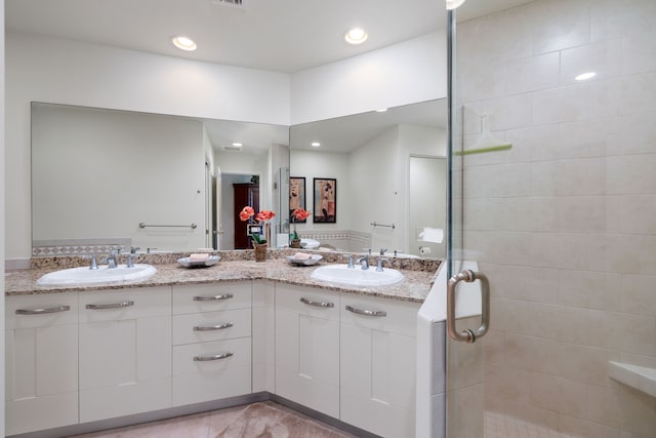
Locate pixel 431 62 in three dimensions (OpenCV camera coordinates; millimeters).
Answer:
(675, -1028, 2027)

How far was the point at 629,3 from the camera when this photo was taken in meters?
1.06

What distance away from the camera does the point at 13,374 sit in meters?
1.60

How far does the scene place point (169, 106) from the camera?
7.72ft

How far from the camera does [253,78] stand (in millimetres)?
2539

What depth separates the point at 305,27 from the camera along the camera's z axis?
1.99 m

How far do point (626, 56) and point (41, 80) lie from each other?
124 inches

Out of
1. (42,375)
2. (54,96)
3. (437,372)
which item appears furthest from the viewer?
(54,96)

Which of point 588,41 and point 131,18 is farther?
point 131,18

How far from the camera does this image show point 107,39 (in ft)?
6.96

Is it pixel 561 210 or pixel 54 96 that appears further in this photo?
pixel 54 96

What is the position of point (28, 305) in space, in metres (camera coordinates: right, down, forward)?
(-1.57, 0.45, 1.62)

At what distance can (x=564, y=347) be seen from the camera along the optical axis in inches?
43.2

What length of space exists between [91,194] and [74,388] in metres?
1.26

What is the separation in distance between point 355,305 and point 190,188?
1.61m

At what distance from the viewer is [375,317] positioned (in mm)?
1594

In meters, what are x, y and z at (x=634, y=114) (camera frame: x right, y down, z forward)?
(1.03, -0.35, 1.04)

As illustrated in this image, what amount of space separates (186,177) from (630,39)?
255 centimetres

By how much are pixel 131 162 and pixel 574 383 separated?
2803 millimetres

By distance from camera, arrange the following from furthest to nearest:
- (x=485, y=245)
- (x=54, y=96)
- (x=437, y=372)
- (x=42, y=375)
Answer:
(x=54, y=96)
(x=42, y=375)
(x=485, y=245)
(x=437, y=372)

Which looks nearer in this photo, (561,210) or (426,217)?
(561,210)

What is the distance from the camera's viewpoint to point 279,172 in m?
2.59

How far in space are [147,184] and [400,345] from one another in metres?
2.10
